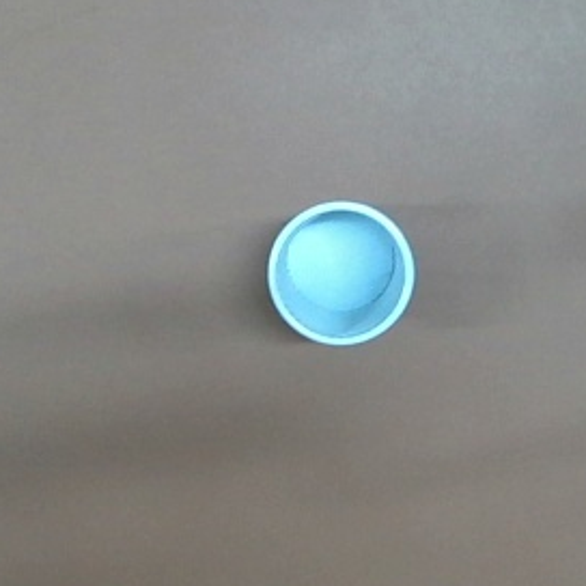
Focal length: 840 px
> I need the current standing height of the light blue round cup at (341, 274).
The light blue round cup at (341, 274) stands 3.0in high.
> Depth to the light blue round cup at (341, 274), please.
In this image, the depth of the light blue round cup at (341, 274) is roughly 24.1in.
